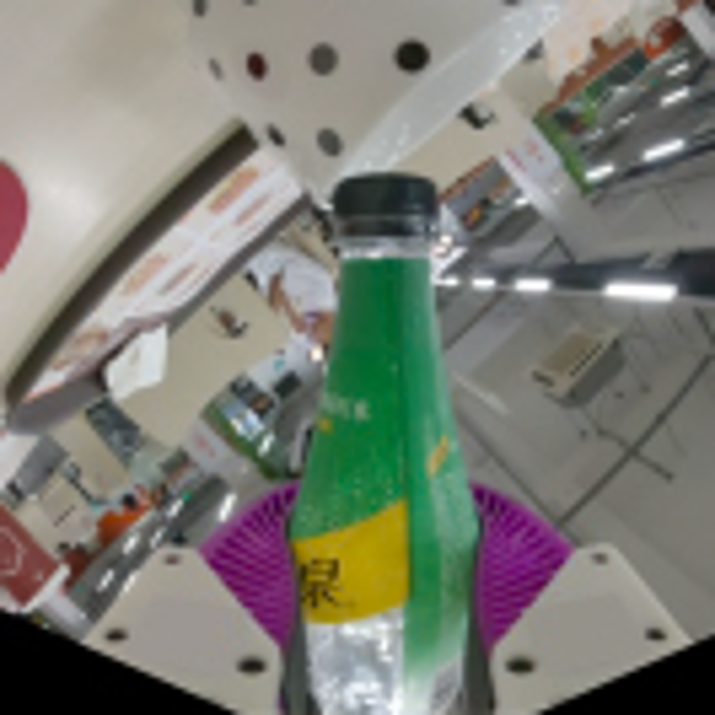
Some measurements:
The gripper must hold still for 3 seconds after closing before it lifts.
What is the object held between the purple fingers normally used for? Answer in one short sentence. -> It is a bottle, normally used to hold a drink.
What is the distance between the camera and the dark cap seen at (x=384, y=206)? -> about 0.1 m
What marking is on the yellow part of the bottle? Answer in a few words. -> A dark Chinese-style character
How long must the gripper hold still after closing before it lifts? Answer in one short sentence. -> It must hold still for 3 seconds.
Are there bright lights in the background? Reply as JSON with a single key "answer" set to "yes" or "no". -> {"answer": "yes"}
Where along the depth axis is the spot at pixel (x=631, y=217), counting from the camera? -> about 6.3 m
